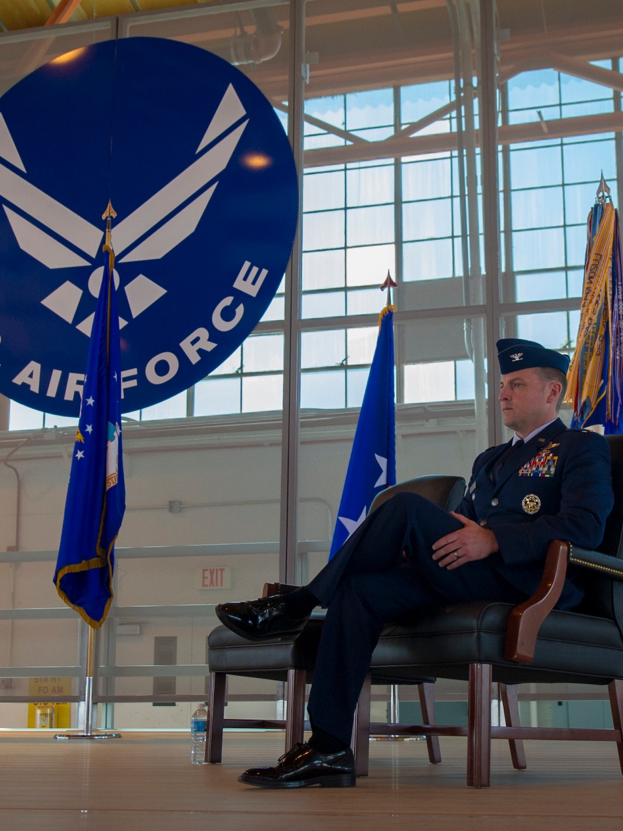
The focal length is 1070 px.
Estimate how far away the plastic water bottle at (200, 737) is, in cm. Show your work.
Opposite edges: (200, 703), (200, 764)
Actual size ≈ 19.4 cm
Size in pixels = 764 - 703 = 61 px
Depth = focal length × actual size / size in pixels = 1070 × 19.4 / 61 = 340.3 cm
